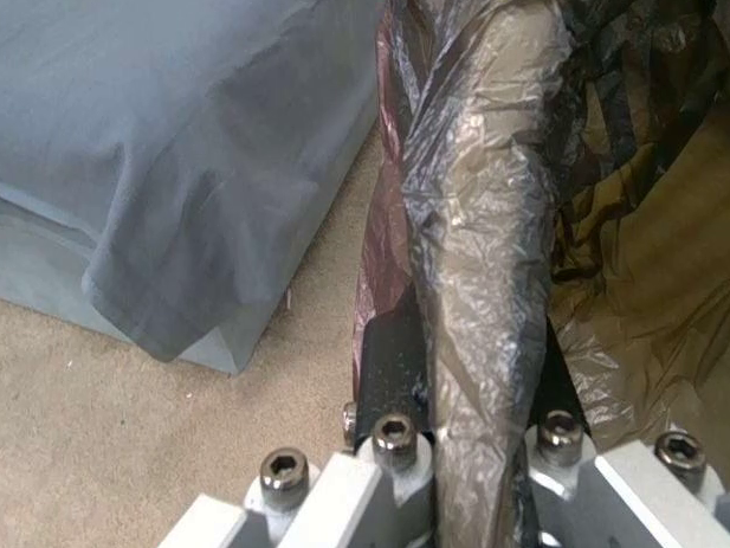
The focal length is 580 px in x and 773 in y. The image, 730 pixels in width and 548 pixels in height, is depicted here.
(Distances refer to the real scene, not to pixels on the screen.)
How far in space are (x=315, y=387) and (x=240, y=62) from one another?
0.256m

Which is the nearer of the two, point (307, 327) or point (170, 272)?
point (170, 272)

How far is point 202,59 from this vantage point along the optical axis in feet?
1.578

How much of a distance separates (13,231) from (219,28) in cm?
25.3

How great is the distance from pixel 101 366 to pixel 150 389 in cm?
7.5

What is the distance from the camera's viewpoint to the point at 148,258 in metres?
0.463

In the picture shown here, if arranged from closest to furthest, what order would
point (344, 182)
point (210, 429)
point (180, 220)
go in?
1. point (180, 220)
2. point (210, 429)
3. point (344, 182)

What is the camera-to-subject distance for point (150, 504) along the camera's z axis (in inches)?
22.47

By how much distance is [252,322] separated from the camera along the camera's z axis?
617 millimetres

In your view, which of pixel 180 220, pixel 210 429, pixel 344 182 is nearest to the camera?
pixel 180 220

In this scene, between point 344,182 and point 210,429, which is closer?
point 210,429

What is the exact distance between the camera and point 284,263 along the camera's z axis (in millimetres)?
583

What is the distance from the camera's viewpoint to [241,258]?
517mm

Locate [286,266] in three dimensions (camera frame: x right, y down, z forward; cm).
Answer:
(-8.0, -0.5, 60.5)

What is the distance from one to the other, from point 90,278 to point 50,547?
24.3 centimetres

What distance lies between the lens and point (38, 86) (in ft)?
1.575

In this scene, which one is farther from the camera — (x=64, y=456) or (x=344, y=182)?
(x=344, y=182)

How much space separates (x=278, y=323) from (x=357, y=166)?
0.217m

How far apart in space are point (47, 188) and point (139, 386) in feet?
0.744

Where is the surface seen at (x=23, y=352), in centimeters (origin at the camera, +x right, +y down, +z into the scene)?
(-40.5, 6.9, 70.8)

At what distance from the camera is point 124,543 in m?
0.554

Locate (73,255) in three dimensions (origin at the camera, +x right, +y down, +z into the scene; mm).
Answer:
(-269, -13, 550)

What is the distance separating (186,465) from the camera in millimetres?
585
